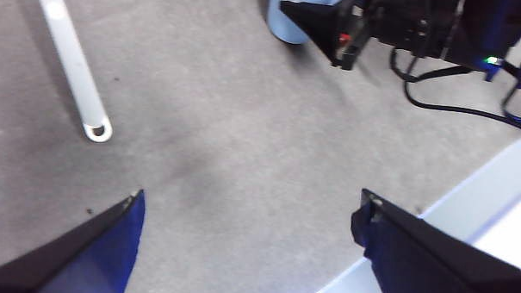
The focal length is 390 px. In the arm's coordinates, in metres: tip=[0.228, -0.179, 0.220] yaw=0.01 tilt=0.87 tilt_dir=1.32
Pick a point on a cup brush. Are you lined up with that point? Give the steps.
Cup brush: pixel (65, 55)
Where the gripper would land if it went straight down: (174, 274)
Offset right in the image: about -0.110 m
Offset up in the image: about 0.169 m
Image right, in the arm's axes = (cos(yaw), sin(yaw)) = (cos(0.01), sin(0.01)) = (1.000, 0.010)
Image up, in the arm's axes = (-sin(yaw), cos(yaw)) = (-0.010, 1.000)
Move = offset right * image right + offset up * image up = -0.110 * (1.000, 0.010) + 0.169 * (-0.010, 1.000) = (-0.112, 0.168) m
Goal = tip + move = (0.228, -0.179) + (-0.112, 0.168) = (0.116, -0.011) m
Length of the move = sqrt((-0.112)^2 + 0.168^2) = 0.202 m
Lined up (within 0.02 m)? 0.202 >= 0.02, so no
